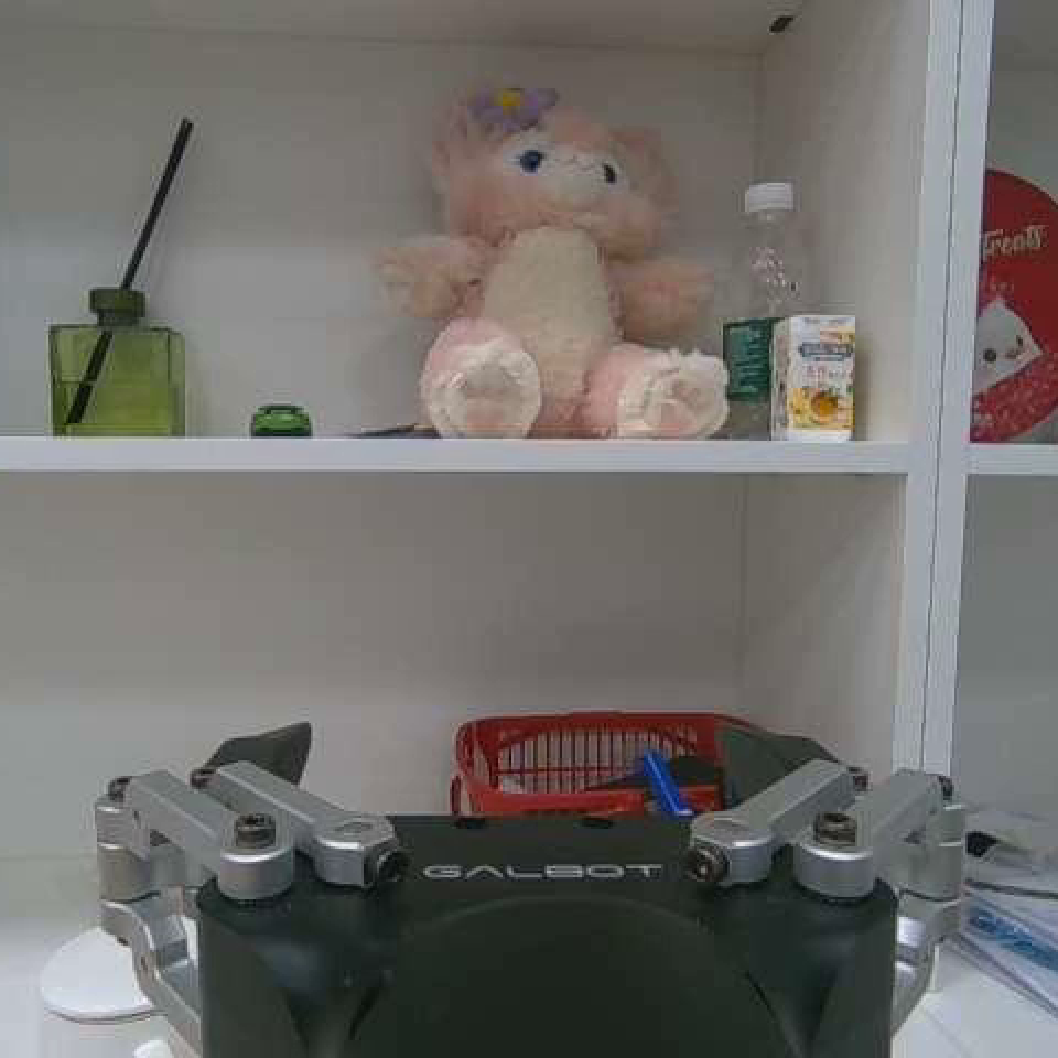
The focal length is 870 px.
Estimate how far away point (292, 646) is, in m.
0.728
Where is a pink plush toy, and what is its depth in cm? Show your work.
Location: (547, 285)
Opposite edges: (380, 263), (691, 263)
Apparent size = 691 - 380 = 311 px
Real size ~ 22.5 cm
Distance = focal length * real size / apparent size = 870 * 22.5 / 311 = 62.9 cm
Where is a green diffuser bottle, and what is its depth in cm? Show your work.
Location: (117, 369)
Opposite edges: (51, 362), (184, 362)
Apparent size = 184 - 51 = 133 px
Real size ~ 9.7 cm
Distance = focal length * real size / apparent size = 870 * 9.7 / 133 = 63.5 cm
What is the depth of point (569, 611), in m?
0.746
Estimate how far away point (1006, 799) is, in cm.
79.9
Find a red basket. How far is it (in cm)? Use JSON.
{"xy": [523, 765], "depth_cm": 74.2}
